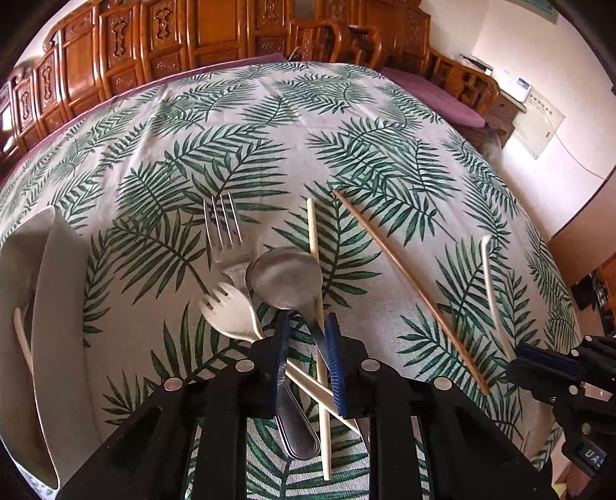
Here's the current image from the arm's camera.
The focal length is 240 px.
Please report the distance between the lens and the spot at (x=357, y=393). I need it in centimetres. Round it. The estimated depth of the spot at (x=357, y=393) from the camera is 7 centimetres.
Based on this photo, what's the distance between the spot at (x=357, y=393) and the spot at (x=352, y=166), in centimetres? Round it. The spot at (x=357, y=393) and the spot at (x=352, y=166) sit about 20 centimetres from each other.
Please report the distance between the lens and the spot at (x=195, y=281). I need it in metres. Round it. The z-distance from the camera to the spot at (x=195, y=281) is 0.14 metres.
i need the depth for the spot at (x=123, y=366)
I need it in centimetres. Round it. The z-distance from the camera to the spot at (x=123, y=366) is 11 centimetres.
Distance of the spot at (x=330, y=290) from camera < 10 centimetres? No
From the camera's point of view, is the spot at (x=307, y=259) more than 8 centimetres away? Yes
